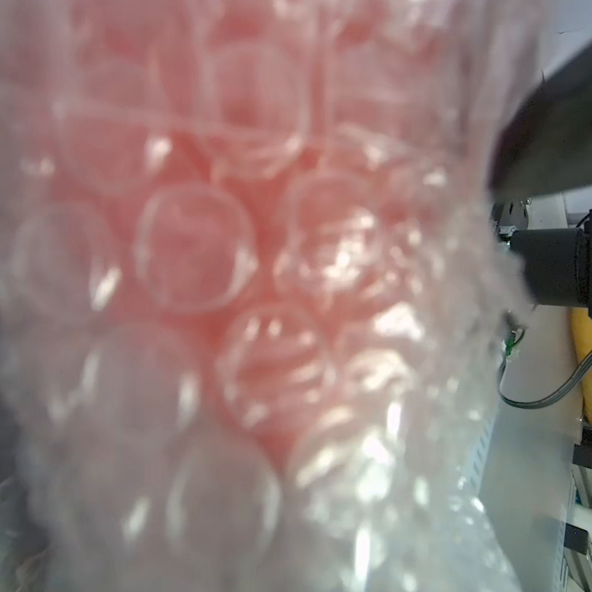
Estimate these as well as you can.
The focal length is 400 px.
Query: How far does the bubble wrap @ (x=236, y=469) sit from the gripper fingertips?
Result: Approximately 1.5 centimetres.
